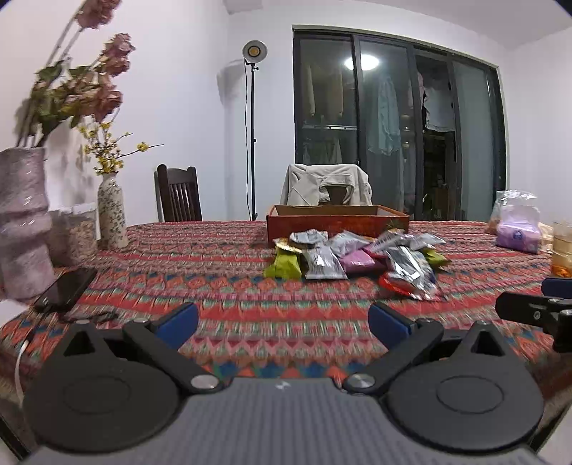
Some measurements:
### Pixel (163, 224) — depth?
Around 89.7 cm

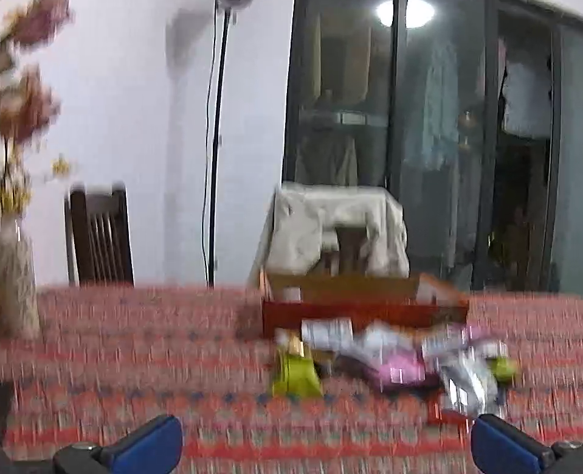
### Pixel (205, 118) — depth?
Around 219.3 cm

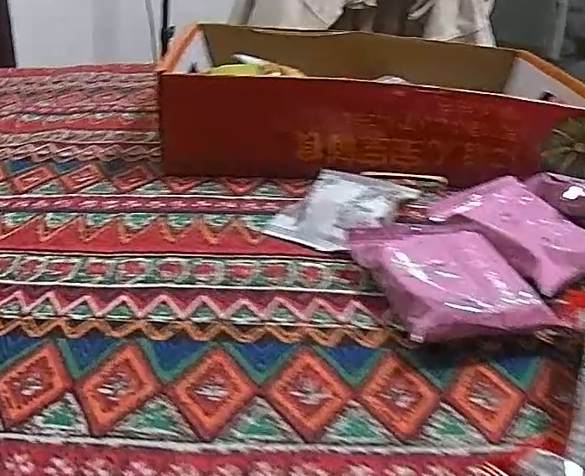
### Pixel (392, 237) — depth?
Around 31.5 cm

